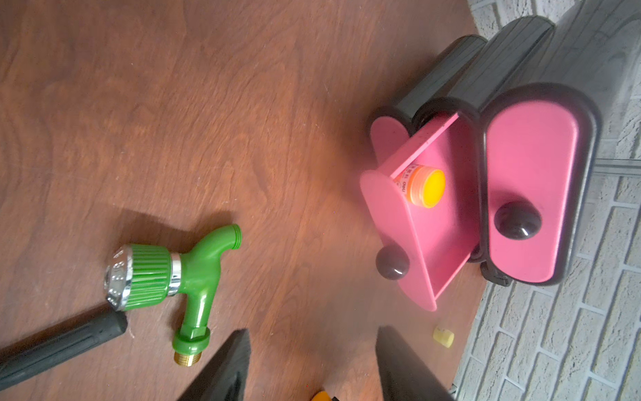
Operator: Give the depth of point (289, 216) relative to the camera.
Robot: Depth: 239 millimeters.
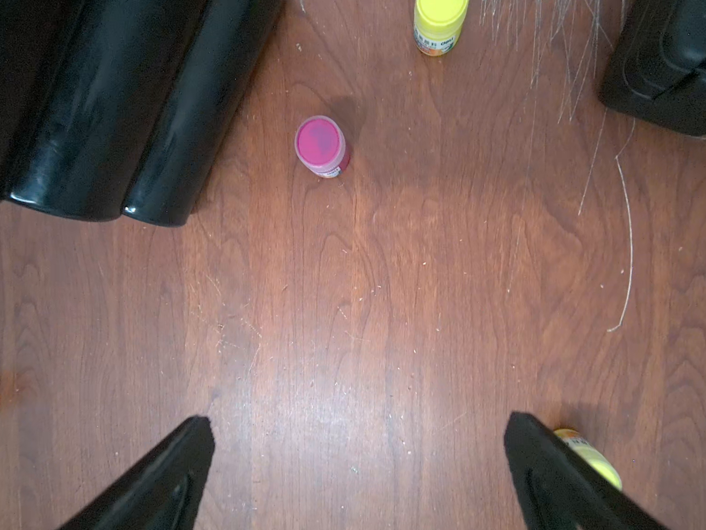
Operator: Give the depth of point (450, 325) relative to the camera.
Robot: Depth: 233 millimeters.
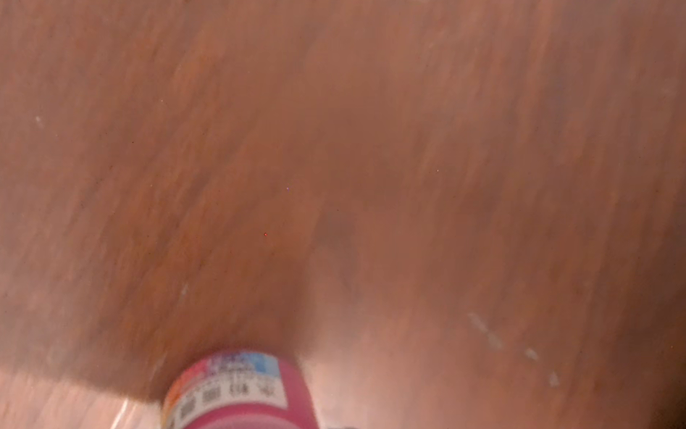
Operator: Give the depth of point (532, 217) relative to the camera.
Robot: Depth: 122 millimeters.
